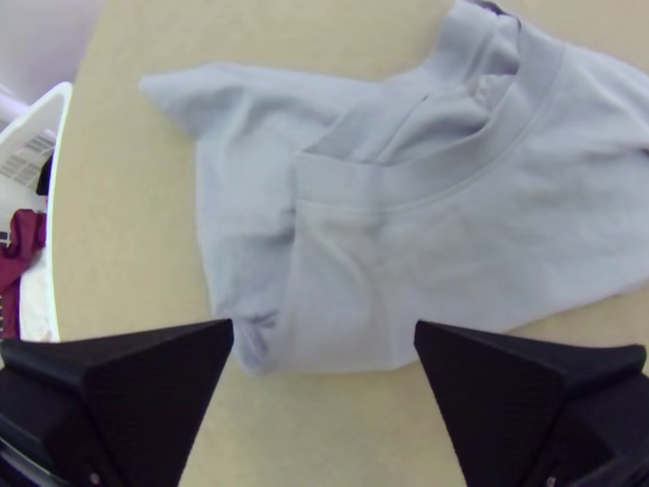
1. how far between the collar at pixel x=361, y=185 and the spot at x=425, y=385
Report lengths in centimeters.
10.8 cm.
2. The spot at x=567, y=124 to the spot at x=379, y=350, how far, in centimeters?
17.9 cm.
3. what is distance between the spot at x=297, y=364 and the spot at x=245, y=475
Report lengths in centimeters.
9.3 cm.
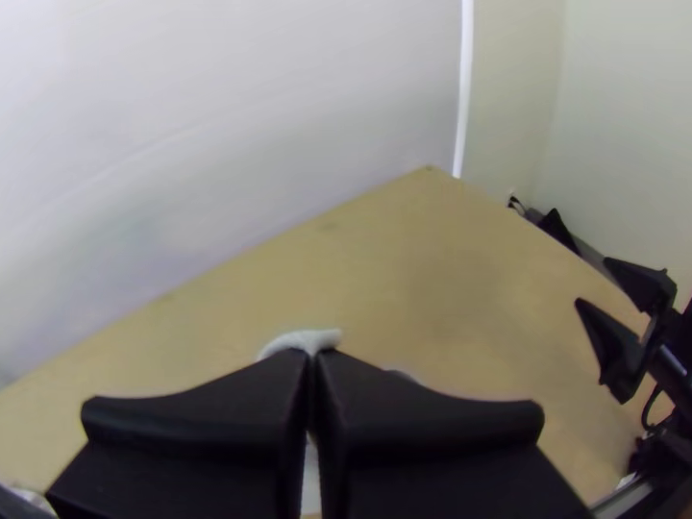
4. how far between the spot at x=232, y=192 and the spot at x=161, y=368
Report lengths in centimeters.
32.3 cm.
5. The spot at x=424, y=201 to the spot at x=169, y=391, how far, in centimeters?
54.4 cm.
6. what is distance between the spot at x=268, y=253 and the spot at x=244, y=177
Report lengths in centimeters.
14.5 cm.
